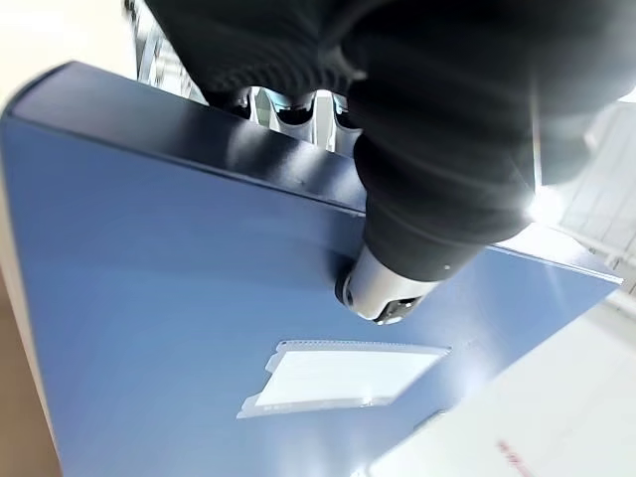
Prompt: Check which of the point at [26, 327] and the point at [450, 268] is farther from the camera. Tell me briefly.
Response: My answer is the point at [26, 327].

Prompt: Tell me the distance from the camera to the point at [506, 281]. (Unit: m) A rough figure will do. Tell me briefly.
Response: The camera is 0.14 meters from the point at [506, 281].

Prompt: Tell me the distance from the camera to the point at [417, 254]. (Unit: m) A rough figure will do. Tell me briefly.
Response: The camera is 0.07 meters from the point at [417, 254].

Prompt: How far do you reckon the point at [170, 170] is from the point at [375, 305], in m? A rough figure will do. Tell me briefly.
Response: approx 0.07 meters

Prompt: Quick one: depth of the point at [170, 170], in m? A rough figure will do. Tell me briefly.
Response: Estimated at 0.07 meters.

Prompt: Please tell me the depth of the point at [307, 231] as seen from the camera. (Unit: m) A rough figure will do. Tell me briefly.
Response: Roughly 0.09 meters from the viewpoint.

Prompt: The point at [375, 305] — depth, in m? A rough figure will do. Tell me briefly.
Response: I'd say 0.09 meters.

